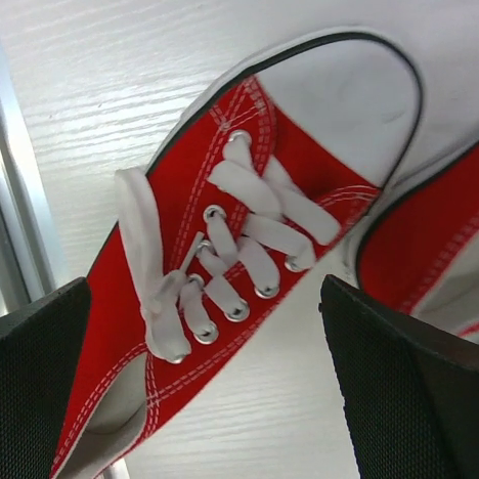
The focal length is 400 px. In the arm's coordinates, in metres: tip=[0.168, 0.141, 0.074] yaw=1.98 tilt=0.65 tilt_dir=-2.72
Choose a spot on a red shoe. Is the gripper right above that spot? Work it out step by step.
Red shoe: at (221, 265)
Where the gripper would land: (203, 268)
Error right in the image ≈ 0.007 m
Error up in the image ≈ 0.002 m
Image right, in the arm's axes = (cos(yaw), sin(yaw)) = (cos(1.98), sin(1.98)) = (-0.398, 0.917)
Image up, in the arm's axes = (-sin(yaw), cos(yaw)) = (-0.917, -0.398)
Move = error right × image right + error up × image up = 0.007 × (-0.398, 0.917) + 0.002 × (-0.917, -0.398) = (-0.005, 0.006) m
Target = tip + move = (0.168, 0.141) + (-0.005, 0.006) = (0.163, 0.147) m
Distance to move = √((-0.005)² + 0.006²) = 0.008 m
Lined up (within 0.02 m)? 0.008 < 0.02, so yes
